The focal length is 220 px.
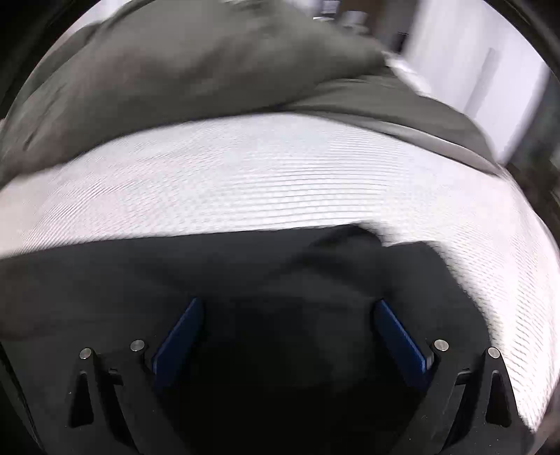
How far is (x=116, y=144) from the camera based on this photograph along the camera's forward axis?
0.27m

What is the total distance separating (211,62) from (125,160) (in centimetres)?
21.5

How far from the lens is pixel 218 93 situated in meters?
0.32

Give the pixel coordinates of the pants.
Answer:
(228, 266)

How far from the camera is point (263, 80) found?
0.32 meters

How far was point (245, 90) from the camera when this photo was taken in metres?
0.33

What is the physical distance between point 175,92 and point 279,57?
19.8 cm

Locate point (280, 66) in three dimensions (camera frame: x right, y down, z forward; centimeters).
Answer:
(-0.5, -31.9, 31.0)

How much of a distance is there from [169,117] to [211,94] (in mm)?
92

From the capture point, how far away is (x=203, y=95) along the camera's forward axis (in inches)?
12.16

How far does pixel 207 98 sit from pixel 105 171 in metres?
0.22

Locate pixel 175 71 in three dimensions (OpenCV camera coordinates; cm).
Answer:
(-18.2, -28.0, 25.0)

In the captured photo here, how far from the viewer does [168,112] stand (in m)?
0.31

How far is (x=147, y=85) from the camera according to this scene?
0.25 metres

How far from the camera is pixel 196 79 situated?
0.28 metres
